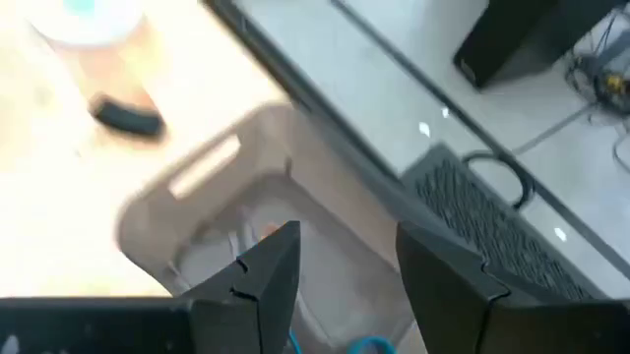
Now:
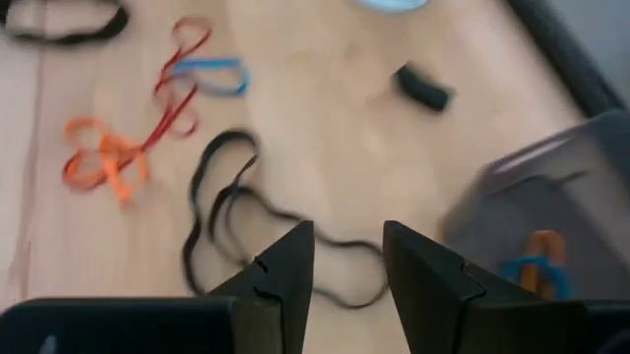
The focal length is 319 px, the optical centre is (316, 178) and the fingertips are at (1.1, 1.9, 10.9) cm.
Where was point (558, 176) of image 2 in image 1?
[280, 167]
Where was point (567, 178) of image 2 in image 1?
[288, 168]
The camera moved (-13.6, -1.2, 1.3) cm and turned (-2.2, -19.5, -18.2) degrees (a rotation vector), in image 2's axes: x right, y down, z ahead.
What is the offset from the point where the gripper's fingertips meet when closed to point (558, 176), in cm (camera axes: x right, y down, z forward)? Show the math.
In image 1: (280, 167)
Lens distortion: small
With the camera's turn undone = (280, 167) rotated by (2.2, 19.5, 18.2) degrees = (396, 161)
Disparity in x = 396 − 558 = -162 px
Pixels from centre = 396 − 316 = 80 px
Depth = (focal length × move right − pixels from centre × move ahead) / disparity = (319 × (-13.6) − 80 × 1.3) / (-162) = (-4338.4 − 104) / (-162) = -4442.4 / (-162) = 27.4 cm
Right of the camera ≈ 21.1 cm
Down from the camera ≈ -0.2 cm
From the fingertips = (right, down, depth) − fingertips = (21.1, -0.2, 27.4) − (1.1, 1.9, 10.9) = (20.0, -2.1, 16.5) cm
Is that point where the fingertips would close? no
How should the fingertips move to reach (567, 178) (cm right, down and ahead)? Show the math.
In image 1: (288, 168)
Lens distortion: small
With the camera's turn undone = (288, 168) rotated by (2.2, 19.5, 18.2) degrees = (403, 164)
Disparity in x = 403 − 567 = -164 px
Pixels from centre = 403 − 316 = 87 px
Depth = (focal length × move right − pixels from centre × move ahead) / disparity = (319 × (-13.6) − 87 × 1.3) / (-164) = (-4338.4 − 113.1) / (-164) = -4451.5 / (-164) = 27.1 cm
Right of the camera ≈ 21.6 cm
Down from the camera ≈ 0.0 cm
From the fingertips = (right, down, depth) − fingertips = (21.6, 0.0, 27.1) − (1.1, 1.9, 10.9) = (20.5, -1.9, 16.2) cm
Is that point where the fingertips would close? no
